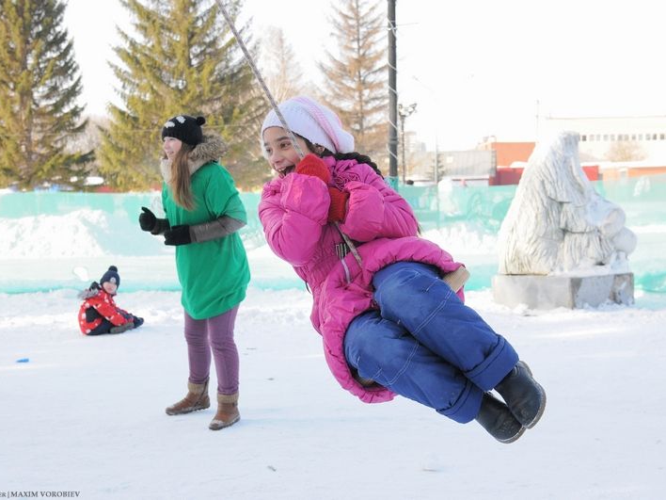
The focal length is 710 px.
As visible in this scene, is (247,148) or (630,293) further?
(247,148)

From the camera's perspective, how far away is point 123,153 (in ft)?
104

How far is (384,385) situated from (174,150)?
2.52 metres

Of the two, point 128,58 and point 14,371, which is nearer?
point 14,371

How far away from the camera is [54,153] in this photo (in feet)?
111

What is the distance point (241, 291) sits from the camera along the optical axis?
15.0ft

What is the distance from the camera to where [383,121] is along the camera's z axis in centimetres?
3851

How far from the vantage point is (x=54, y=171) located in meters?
33.2

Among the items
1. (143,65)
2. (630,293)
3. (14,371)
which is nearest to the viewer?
(14,371)

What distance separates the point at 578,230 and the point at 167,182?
654cm

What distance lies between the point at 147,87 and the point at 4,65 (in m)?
7.68

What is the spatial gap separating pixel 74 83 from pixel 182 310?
29154mm

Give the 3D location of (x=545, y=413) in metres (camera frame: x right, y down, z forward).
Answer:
(1.37, 1.06, 4.64)

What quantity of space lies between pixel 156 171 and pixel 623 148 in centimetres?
5610

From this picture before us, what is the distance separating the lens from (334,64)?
127 feet

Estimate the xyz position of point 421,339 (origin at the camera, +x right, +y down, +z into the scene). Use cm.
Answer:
(31, 31, 249)

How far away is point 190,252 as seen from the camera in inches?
177

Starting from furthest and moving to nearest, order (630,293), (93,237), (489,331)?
1. (93,237)
2. (630,293)
3. (489,331)

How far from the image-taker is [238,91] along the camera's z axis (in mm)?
32415

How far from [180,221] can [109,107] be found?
29.6 meters

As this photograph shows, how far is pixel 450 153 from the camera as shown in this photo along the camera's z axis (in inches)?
2385

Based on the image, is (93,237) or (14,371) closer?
(14,371)

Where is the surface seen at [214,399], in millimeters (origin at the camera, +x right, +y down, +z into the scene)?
(-857, 1086, 5165)
